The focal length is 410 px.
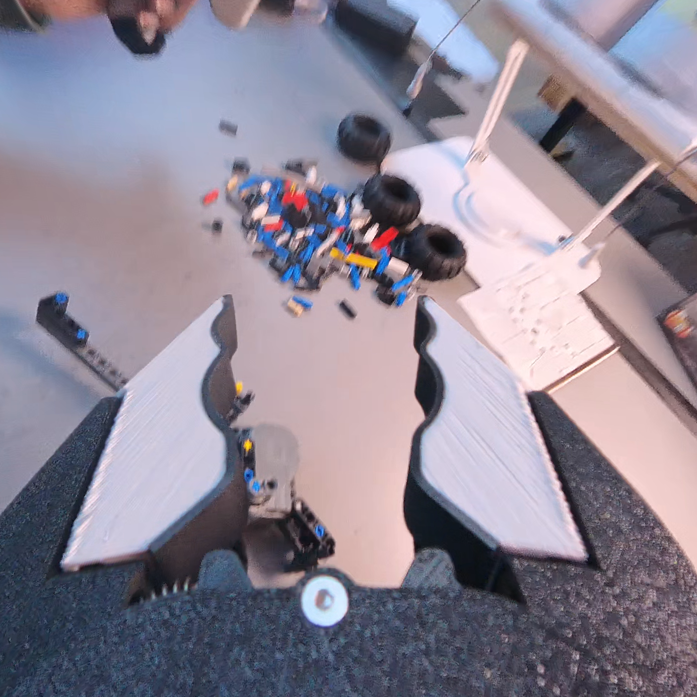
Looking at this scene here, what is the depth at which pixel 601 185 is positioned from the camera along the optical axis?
6.827ft

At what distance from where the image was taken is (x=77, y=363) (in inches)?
9.18

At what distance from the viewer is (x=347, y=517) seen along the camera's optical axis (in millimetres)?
243

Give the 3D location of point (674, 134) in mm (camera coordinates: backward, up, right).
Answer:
(-250, 128, 193)

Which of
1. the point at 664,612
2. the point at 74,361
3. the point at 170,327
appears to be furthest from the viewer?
the point at 170,327

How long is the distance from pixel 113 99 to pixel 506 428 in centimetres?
42.6

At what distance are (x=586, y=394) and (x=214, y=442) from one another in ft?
1.177

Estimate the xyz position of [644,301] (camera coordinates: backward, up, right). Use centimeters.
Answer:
(-45.1, 5.0, 31.6)

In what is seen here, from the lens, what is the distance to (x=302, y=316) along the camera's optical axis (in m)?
0.302

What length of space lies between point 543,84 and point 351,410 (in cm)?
280.6

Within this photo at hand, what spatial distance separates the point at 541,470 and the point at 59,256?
1.003ft

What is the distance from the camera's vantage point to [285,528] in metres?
0.209

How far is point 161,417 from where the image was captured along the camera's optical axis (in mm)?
83

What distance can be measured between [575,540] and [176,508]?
64 mm

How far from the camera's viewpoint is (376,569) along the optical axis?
0.234m

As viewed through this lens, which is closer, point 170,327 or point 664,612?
point 664,612

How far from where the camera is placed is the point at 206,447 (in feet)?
0.253

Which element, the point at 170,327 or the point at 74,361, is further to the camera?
the point at 170,327

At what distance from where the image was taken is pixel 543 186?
503mm

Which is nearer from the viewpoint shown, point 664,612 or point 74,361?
point 664,612

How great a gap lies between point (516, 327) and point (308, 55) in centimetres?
40.5

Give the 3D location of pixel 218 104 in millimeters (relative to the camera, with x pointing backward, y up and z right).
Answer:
(-386, 239, -128)

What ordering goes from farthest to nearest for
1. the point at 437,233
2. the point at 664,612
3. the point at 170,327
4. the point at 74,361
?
1. the point at 437,233
2. the point at 170,327
3. the point at 74,361
4. the point at 664,612
